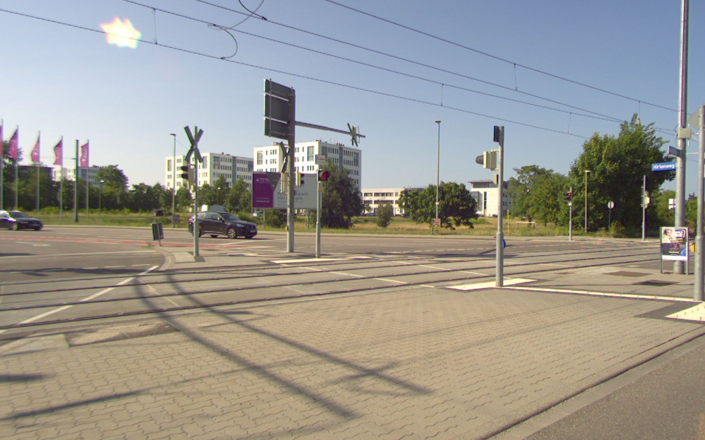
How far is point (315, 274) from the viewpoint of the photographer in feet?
40.4

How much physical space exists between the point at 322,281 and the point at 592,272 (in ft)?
23.9

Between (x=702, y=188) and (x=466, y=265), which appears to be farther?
(x=466, y=265)

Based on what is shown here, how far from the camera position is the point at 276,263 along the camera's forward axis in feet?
49.0

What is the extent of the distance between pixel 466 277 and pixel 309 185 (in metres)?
43.7

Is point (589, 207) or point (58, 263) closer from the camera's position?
point (58, 263)

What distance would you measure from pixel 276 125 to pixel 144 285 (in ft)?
32.5

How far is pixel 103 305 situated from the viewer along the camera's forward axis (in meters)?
8.12

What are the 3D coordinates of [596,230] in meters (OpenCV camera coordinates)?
(21.40, 0.86, 40.10)

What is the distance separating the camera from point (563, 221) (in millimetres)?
40799

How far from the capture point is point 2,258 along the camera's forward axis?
16.3m

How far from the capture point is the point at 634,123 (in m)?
41.1

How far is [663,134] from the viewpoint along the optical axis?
40.3 metres

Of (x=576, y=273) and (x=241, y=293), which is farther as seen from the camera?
(x=576, y=273)

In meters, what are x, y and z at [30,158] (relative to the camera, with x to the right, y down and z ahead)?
(-43.87, -8.20, 66.13)

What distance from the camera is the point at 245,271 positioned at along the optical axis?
1288 cm

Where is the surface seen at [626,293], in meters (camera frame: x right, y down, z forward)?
(5.41, 1.40, 9.00)

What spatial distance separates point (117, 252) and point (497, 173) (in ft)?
48.4

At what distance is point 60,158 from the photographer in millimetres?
70611

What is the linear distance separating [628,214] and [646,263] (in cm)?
3101

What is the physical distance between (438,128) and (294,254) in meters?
21.9

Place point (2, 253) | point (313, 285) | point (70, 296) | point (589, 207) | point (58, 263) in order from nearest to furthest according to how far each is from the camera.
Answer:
point (70, 296)
point (313, 285)
point (58, 263)
point (2, 253)
point (589, 207)

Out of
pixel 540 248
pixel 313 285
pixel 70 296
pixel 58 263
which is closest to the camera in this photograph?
pixel 70 296
